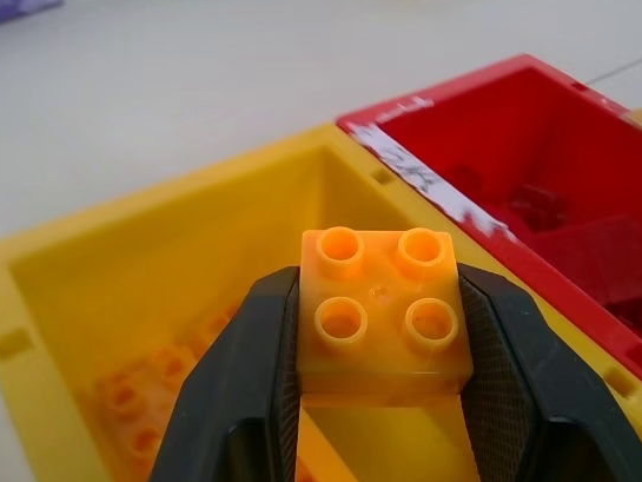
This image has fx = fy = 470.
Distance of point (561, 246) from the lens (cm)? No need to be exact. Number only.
21

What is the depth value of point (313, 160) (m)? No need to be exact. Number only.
0.17

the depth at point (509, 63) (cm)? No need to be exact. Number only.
22

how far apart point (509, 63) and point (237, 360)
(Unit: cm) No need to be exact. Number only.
21

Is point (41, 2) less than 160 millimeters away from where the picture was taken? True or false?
false

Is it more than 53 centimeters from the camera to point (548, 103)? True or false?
false

